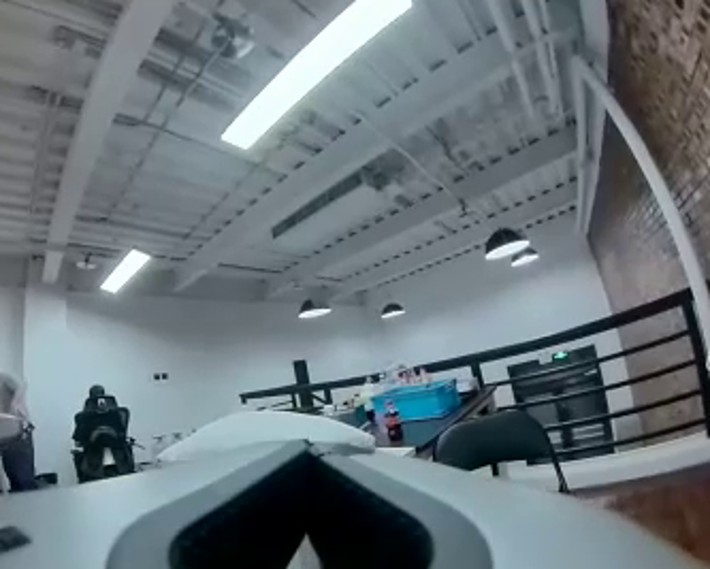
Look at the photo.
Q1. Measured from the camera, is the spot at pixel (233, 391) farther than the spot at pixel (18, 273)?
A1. Yes.

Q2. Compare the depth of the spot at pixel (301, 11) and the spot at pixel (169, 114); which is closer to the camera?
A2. The spot at pixel (301, 11).

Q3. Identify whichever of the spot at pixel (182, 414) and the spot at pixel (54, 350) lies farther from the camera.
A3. The spot at pixel (182, 414).

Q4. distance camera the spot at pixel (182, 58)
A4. 1.56 m.

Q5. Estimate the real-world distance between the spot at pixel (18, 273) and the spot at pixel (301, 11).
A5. 4.57 m.

